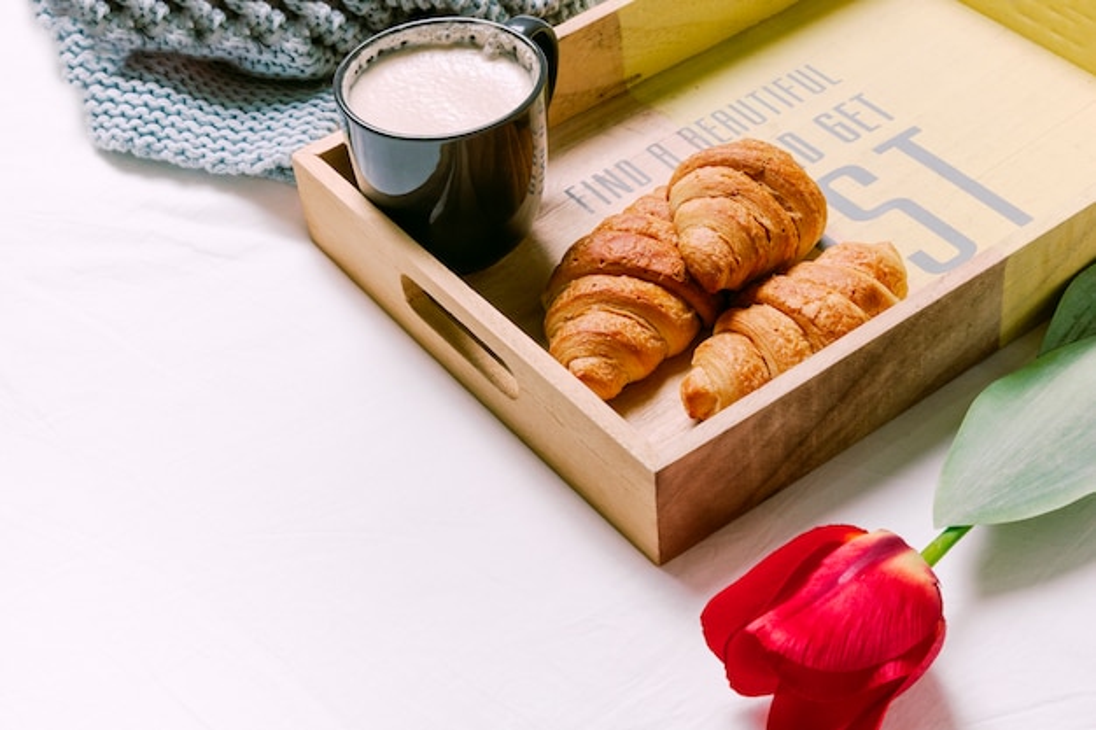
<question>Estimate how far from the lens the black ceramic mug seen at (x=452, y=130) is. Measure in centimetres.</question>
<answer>Approximately 91.5 centimetres.</answer>
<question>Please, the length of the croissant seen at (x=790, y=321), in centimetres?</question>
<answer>Approximately 10.7 centimetres.</answer>
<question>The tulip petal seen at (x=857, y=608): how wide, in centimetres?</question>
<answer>Approximately 4.3 centimetres.</answer>
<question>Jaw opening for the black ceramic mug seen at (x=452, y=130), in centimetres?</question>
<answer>Approximately 8.6 centimetres.</answer>
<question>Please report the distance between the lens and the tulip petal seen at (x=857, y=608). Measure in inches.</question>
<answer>Approximately 30.2 inches.</answer>
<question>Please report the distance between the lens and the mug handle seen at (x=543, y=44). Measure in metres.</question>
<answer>Approximately 0.956 metres.</answer>
